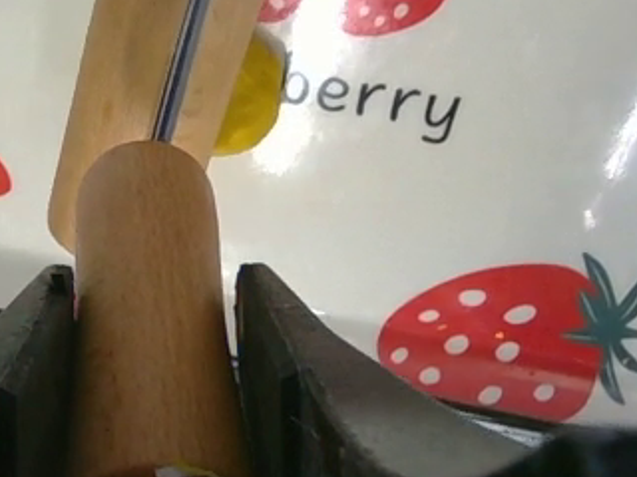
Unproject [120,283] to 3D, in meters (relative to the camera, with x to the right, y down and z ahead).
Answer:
(-0.032, 0.007, 0.134)

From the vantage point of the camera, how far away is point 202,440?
0.390 ft

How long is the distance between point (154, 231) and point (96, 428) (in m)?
0.036

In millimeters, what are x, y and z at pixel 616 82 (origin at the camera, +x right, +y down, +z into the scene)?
(79, -43, 248)

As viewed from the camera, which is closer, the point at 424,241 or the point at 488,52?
the point at 488,52

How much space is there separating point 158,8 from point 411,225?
121 mm

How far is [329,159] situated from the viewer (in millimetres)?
268

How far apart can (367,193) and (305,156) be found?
23 mm

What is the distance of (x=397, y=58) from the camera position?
0.247 meters

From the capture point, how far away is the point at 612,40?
241mm

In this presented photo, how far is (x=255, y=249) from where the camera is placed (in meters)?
0.292

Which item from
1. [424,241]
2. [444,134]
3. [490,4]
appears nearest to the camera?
[490,4]

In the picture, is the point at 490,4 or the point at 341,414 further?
the point at 490,4

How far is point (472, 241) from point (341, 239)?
0.041m

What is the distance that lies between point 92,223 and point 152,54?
6.5 centimetres

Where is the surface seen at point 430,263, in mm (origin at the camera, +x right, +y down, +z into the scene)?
(35, 8, 289)

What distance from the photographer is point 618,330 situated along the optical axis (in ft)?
0.984

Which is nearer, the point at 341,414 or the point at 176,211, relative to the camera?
the point at 341,414

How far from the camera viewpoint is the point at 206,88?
0.682ft

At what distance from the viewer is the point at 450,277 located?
292mm

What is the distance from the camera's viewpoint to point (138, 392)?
4.77 inches

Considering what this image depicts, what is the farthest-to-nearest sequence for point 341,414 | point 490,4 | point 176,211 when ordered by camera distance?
1. point 490,4
2. point 176,211
3. point 341,414

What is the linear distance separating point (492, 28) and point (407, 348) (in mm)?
117
